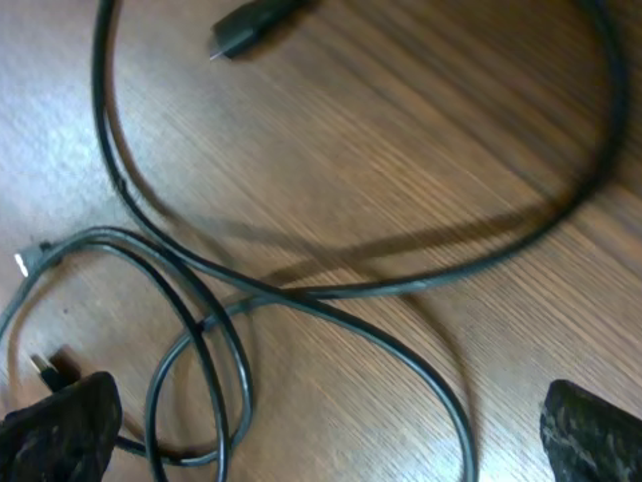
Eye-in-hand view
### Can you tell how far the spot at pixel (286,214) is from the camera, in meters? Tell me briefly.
The distance between the lens and the spot at pixel (286,214) is 0.193m.

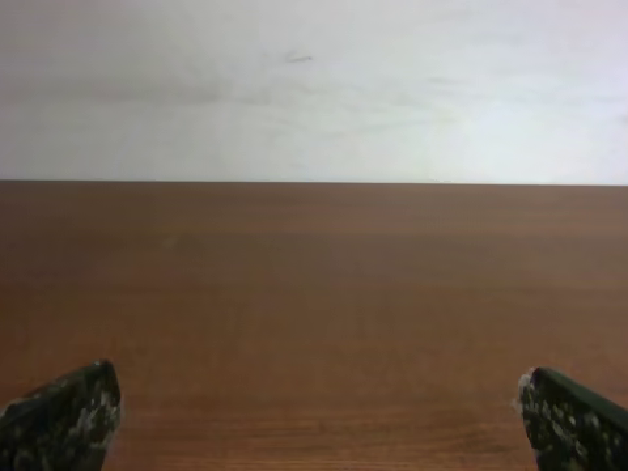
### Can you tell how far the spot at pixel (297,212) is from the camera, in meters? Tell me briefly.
The distance between the lens and the spot at pixel (297,212) is 0.546m.

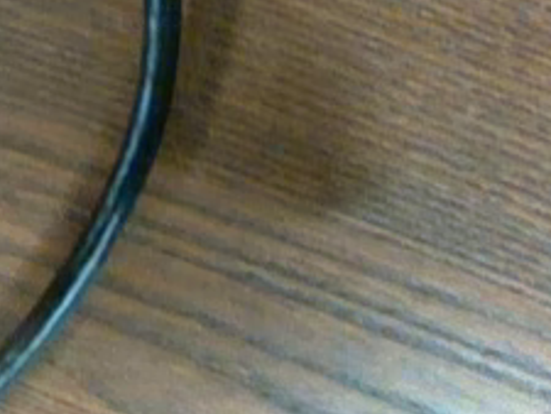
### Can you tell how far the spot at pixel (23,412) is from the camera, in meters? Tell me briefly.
The distance between the lens and the spot at pixel (23,412) is 0.132m.

